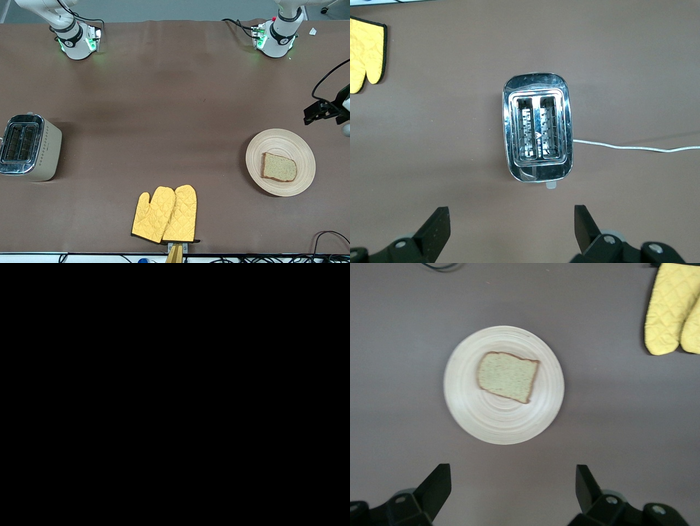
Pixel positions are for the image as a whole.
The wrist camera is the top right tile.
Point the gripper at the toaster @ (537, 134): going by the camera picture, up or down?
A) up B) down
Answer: A
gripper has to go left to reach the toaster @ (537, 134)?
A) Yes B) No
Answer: B
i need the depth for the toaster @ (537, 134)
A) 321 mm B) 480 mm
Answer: B
